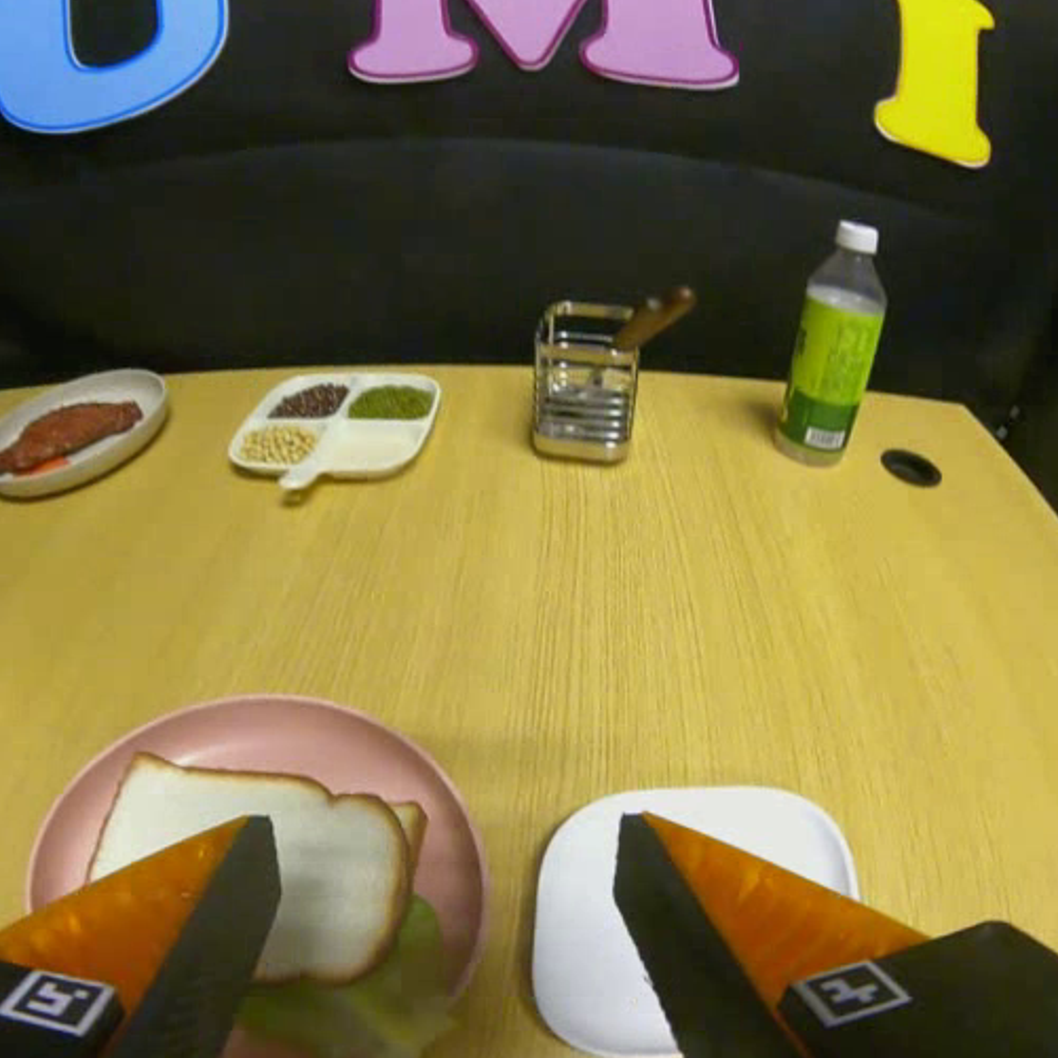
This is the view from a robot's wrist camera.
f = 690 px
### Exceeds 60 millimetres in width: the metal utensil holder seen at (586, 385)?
yep

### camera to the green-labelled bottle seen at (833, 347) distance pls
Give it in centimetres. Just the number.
42.1

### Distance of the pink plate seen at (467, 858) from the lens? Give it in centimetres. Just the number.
25.5

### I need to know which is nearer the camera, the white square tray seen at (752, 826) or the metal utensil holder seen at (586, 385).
white square tray

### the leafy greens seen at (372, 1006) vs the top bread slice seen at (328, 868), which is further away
top bread slice

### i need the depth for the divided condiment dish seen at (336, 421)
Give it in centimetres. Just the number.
54.0

